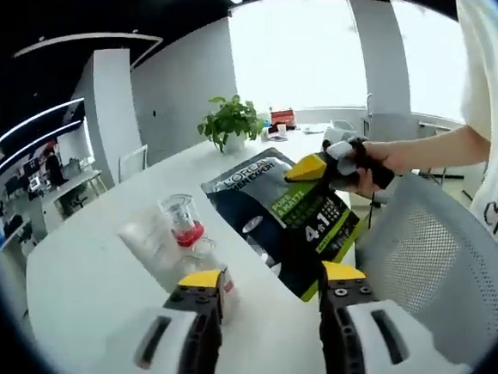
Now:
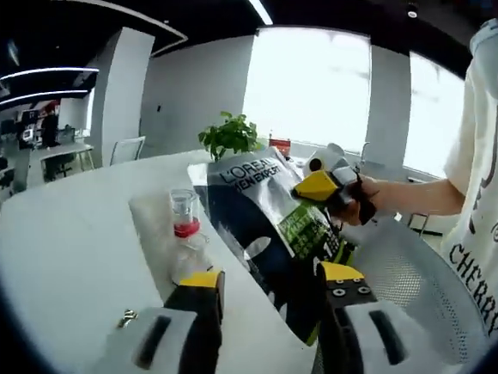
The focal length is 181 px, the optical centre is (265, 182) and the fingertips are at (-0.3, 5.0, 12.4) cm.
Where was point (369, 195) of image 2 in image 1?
[380, 160]
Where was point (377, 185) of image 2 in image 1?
[387, 148]
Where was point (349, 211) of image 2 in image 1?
[361, 179]
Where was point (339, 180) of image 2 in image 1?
[332, 157]
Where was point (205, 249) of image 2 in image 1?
[213, 255]
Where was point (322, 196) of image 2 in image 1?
[316, 175]
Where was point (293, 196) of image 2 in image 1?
[287, 182]
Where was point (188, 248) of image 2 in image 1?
[194, 258]
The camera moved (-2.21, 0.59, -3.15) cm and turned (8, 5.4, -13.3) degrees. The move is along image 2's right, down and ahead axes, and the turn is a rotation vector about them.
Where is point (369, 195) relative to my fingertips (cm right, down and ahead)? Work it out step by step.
Match in image 1: (380, 160)
Lens distortion: too large to triangulate
Depth ≈ 24.1 cm
Right of the camera ≈ 15.7 cm
Down from the camera ≈ 2.0 cm
Offset = (right, down, depth) - fingertips = (15.7, 2.0, 24.1) - (-0.3, 5.0, 12.4) = (16.0, -3.0, 11.7) cm
Between the fingers? no
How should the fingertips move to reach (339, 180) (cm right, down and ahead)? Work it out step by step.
Match in image 1: (332, 157)
Lens distortion: too large to triangulate
Depth ≈ 18.8 cm
Right of the camera ≈ 8.1 cm
Down from the camera ≈ -0.2 cm
Offset = (right, down, depth) - fingertips = (8.1, -0.2, 18.8) - (-0.3, 5.0, 12.4) = (8.4, -5.2, 6.4) cm
Between the fingers? no
